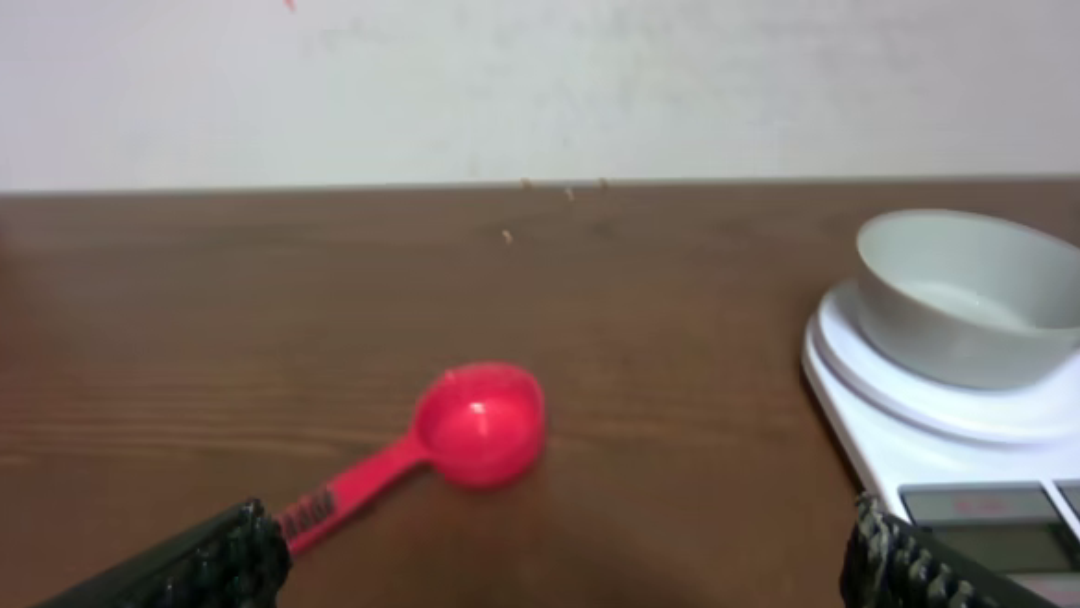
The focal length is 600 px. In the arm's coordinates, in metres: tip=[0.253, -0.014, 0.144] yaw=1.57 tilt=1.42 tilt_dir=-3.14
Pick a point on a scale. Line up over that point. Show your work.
Scale: at (1012, 468)
Spot straight below the gripper: below the picture
Gap right in the picture: about 0.203 m
Gap up in the picture: about 0.130 m
Picture right, in the arm's axes = (cos(yaw), sin(yaw)) = (cos(1.57), sin(1.57)) = (0.001, 1.000)
Picture up, in the arm's axes = (-sin(yaw), cos(yaw)) = (-1.000, 0.001)
Move = gap right * picture right + gap up * picture up = 0.203 * (0.001, 1.000) + 0.130 * (-1.000, 0.001) = (-0.130, 0.203) m
New position = tip + move = (0.253, -0.014) + (-0.130, 0.203) = (0.123, 0.189) m
Distance to move = sqrt((-0.130)^2 + 0.203^2) = 0.241 m
Lined up before moving (within 0.02 m)? 0.241 >= 0.02, so no
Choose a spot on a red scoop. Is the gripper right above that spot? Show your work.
Red scoop: at (479, 425)
Spot straight below the gripper: below the picture
Gap right in the picture: about -0.048 m
Gap up in the picture: about 0.173 m
Picture right, in the arm's axes = (cos(yaw), sin(yaw)) = (cos(1.57), sin(1.57)) = (0.001, 1.000)
Picture up, in the arm's axes = (-sin(yaw), cos(yaw)) = (-1.000, 0.001)
Move = gap right * picture right + gap up * picture up = -0.048 * (0.001, 1.000) + 0.173 * (-1.000, 0.001) = (-0.173, -0.048) m
New position = tip + move = (0.253, -0.014) + (-0.173, -0.048) = (0.080, -0.062) m
Distance to move = sqrt((-0.173)^2 + (-0.048)^2) = 0.180 m
Lined up (within 0.02 m)? 0.180 >= 0.02, so no
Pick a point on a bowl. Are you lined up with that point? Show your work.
Bowl: at (988, 298)
Spot straight below the gripper: below the picture
Gap right in the picture: about 0.243 m
Gap up in the picture: about 0.238 m
Picture right, in the arm's axes = (cos(yaw), sin(yaw)) = (cos(1.57), sin(1.57)) = (0.001, 1.000)
Picture up, in the arm's axes = (-sin(yaw), cos(yaw)) = (-1.000, 0.001)
Move = gap right * picture right + gap up * picture up = 0.243 * (0.001, 1.000) + 0.238 * (-1.000, 0.001) = (-0.238, 0.243) m
New position = tip + move = (0.253, -0.014) + (-0.238, 0.243) = (0.015, 0.229) m
Distance to move = sqrt((-0.238)^2 + 0.243^2) = 0.340 m
Lined up (within 0.02 m)? 0.340 >= 0.02, so no
